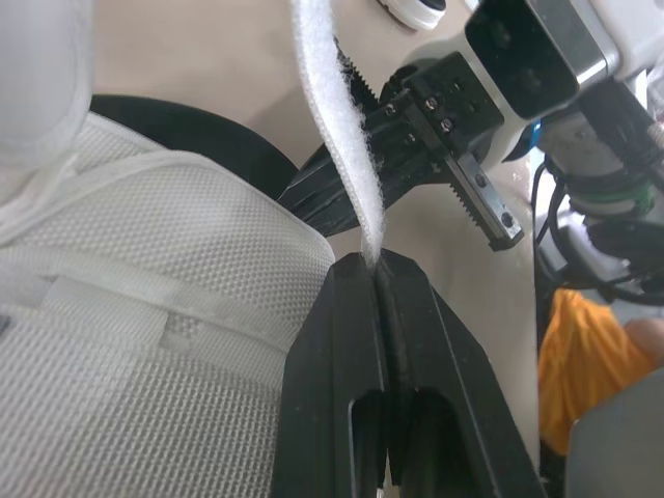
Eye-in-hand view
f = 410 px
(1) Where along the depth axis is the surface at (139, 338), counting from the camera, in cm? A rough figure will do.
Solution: Around 8 cm.
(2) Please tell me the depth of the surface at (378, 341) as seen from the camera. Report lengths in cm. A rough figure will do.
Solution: That's 6 cm.
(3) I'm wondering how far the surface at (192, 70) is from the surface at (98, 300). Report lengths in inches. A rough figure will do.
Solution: Best guess: 6 in.
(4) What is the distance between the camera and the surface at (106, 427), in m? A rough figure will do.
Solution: Roughly 0.07 m from the viewpoint.
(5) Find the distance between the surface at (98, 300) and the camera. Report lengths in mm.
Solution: That's 76 mm.
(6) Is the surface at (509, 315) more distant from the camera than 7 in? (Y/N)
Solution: Y
